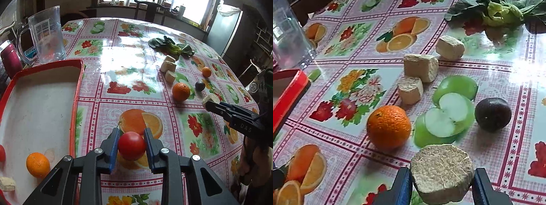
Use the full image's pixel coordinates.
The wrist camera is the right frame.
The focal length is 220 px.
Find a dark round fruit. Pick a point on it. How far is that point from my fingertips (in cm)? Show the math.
Where the fingertips would meet: pixel (442, 177), depth ≈ 12.9 cm
Dark round fruit: pixel (492, 113), depth ≈ 15.7 cm
Forward = object depth - fingertip depth = 15.7 - 12.9 = 2.8 cm
Right of the fingertips ≈ 3.7 cm
Down from the fingertips ≈ -3.9 cm
Total distance = √(forward² + right² + down²) = √(2.8² + 3.7² + (-3.9)²) = 6.1 cm
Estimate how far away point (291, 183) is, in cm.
17.7
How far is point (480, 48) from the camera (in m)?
0.241
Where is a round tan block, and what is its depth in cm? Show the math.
Pixel: (442, 179)
Opposite edges: (412, 179), (473, 168)
Apparent size = √((473 - 412)² + (179 - 168)²) = 62 px
Actual size ≈ 3.2 cm
Distance from the camera = focal length · actual size / apparent size = 220 · 3.2 / 62 = 11.4 cm
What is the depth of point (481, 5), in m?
0.261
